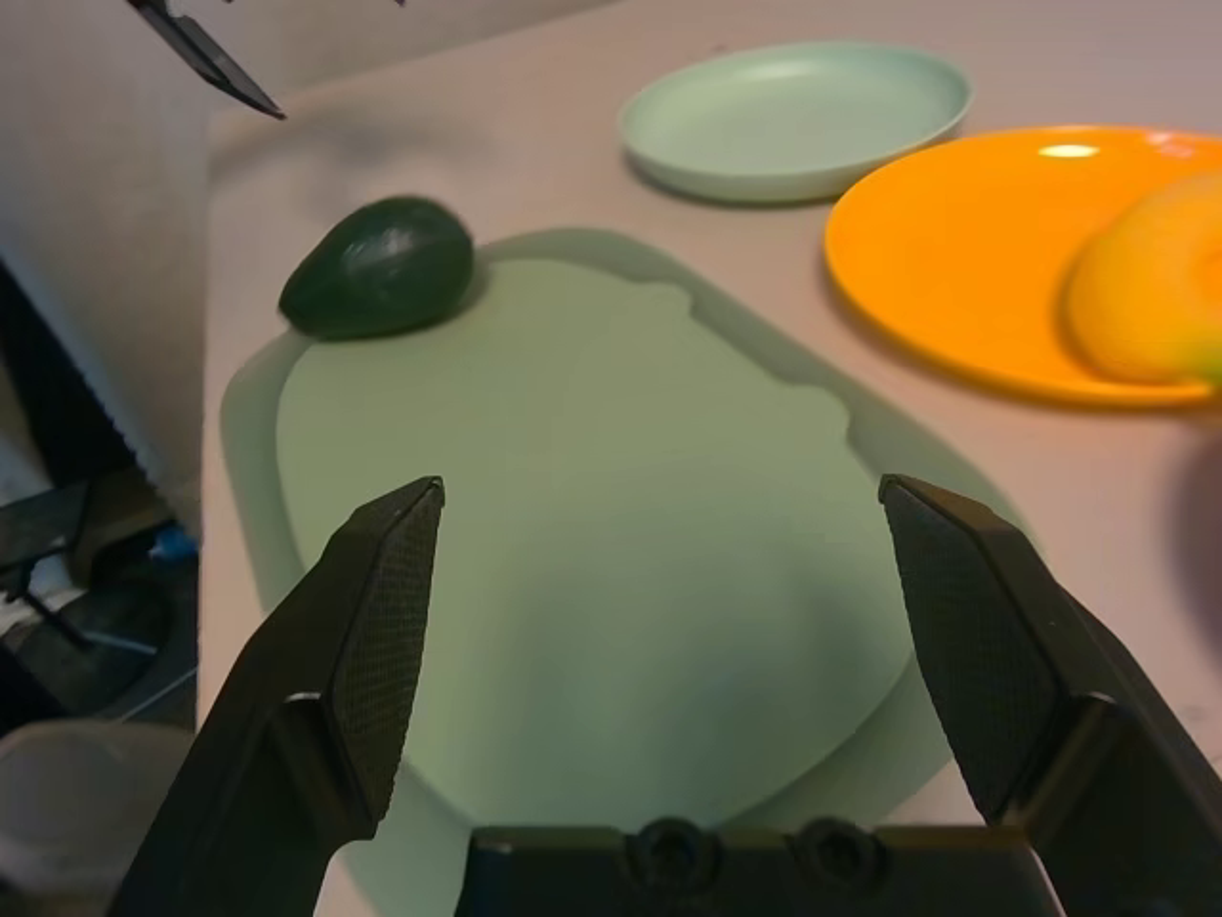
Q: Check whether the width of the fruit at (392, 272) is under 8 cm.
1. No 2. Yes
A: 2
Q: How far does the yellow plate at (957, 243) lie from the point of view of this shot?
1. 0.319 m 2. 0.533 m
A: 1
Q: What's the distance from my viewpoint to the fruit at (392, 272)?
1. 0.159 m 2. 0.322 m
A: 2
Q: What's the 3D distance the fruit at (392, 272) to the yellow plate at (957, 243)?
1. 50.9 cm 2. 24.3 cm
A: 2
